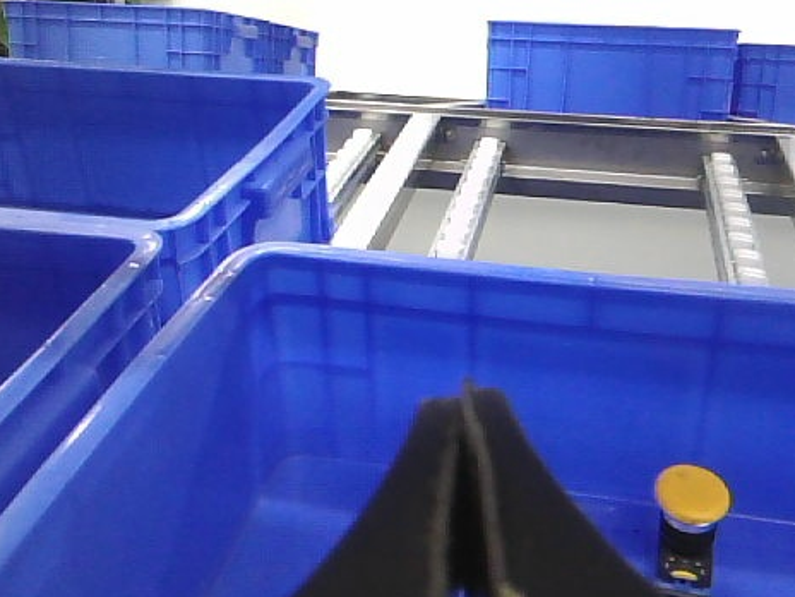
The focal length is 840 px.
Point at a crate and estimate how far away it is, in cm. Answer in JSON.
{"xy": [550, 67], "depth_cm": 146.9}
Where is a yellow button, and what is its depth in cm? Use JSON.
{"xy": [693, 494], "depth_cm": 44.4}
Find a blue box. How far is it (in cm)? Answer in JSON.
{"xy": [208, 160], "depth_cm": 86.0}
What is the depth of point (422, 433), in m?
0.100
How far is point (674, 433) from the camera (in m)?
0.508
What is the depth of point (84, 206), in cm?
91.2
